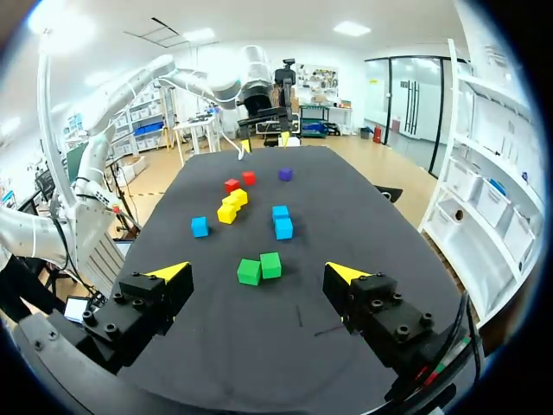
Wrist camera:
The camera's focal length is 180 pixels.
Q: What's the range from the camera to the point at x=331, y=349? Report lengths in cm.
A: 16.8
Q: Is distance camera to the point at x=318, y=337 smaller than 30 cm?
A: yes
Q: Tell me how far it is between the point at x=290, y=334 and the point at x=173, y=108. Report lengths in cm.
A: 488.2
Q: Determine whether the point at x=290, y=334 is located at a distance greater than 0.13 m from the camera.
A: yes
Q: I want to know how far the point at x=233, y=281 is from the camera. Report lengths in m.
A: 0.277
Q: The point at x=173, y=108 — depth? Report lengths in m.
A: 3.725
